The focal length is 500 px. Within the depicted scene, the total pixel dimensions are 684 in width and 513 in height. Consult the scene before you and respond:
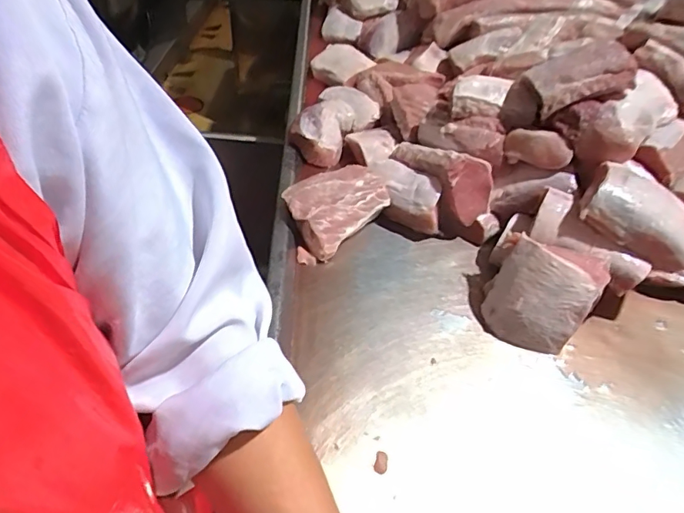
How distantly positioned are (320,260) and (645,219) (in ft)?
1.546

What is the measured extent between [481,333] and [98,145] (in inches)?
25.84

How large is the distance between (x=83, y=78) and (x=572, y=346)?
747mm

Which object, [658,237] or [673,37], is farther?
[673,37]

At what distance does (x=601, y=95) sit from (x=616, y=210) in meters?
0.243

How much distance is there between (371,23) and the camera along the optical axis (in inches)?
54.79

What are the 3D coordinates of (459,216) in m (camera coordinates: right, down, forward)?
(0.199, -0.069, 0.865)

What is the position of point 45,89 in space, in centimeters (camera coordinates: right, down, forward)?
(-11.5, -6.5, 18.3)

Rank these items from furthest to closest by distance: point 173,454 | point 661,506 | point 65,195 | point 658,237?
point 658,237 > point 661,506 > point 173,454 > point 65,195

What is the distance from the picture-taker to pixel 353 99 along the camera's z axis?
110.5 cm

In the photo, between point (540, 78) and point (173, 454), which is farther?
point (540, 78)

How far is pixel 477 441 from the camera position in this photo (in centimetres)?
63.9

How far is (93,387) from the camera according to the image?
223mm

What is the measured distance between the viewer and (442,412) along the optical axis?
659mm

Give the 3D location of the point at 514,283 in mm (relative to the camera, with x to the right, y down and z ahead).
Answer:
(247, 38, 739)

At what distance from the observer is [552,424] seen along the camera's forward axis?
0.670 meters

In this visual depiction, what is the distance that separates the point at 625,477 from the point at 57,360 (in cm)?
67.0

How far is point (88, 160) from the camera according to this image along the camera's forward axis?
8.26 inches

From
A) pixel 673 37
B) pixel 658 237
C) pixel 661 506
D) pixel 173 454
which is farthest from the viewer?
pixel 673 37

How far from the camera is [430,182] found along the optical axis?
2.865 ft

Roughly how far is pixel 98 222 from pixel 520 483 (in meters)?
0.578

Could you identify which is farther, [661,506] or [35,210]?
[661,506]

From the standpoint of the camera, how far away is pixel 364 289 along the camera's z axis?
2.592 feet
